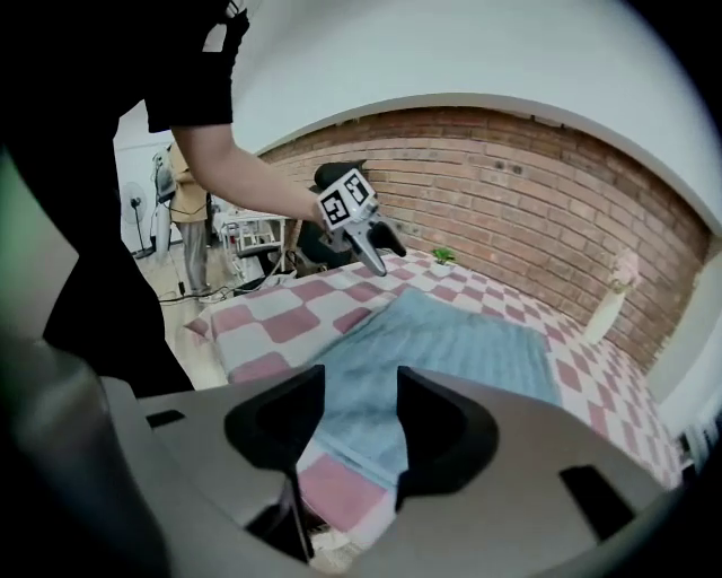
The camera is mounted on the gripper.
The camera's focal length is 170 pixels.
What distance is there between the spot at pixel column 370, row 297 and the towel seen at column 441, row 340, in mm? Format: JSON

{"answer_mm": 173}

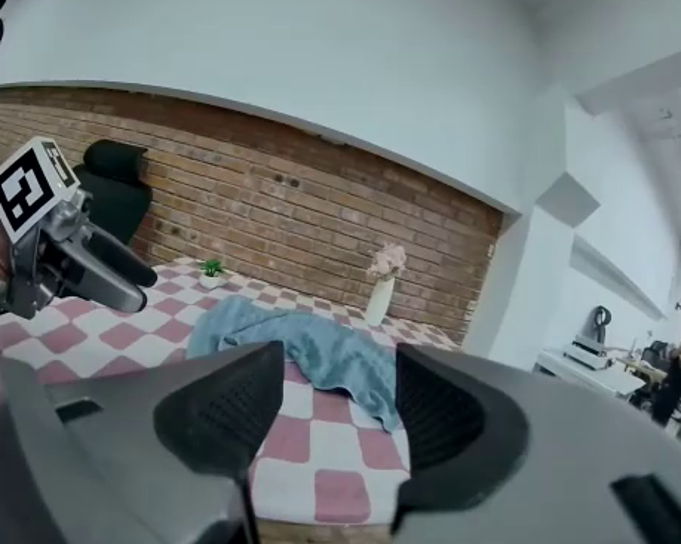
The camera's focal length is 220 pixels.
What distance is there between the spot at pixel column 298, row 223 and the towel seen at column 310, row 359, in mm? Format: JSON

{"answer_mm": 598}

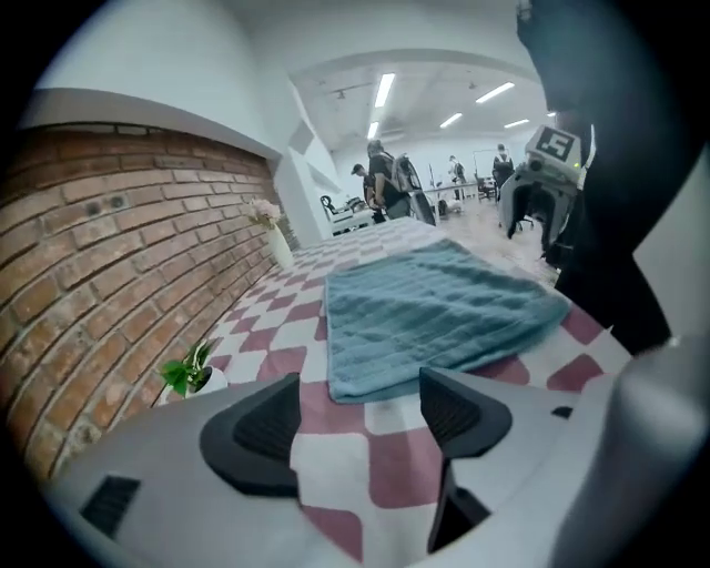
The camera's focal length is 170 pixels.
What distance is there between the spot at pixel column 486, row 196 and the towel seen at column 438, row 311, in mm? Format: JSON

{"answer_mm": 5781}

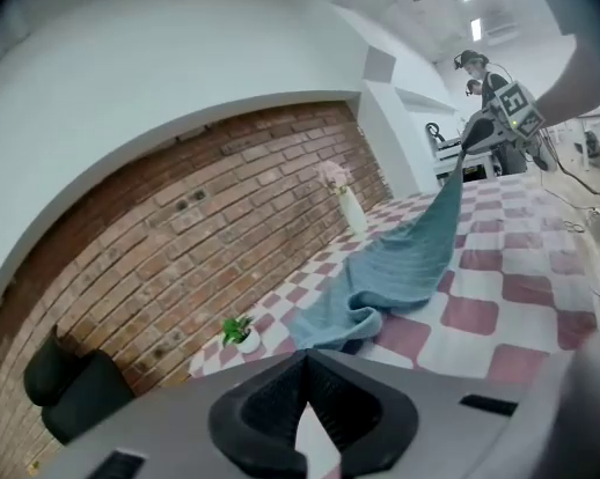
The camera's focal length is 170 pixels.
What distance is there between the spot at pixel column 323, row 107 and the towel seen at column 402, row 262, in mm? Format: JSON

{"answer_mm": 1003}

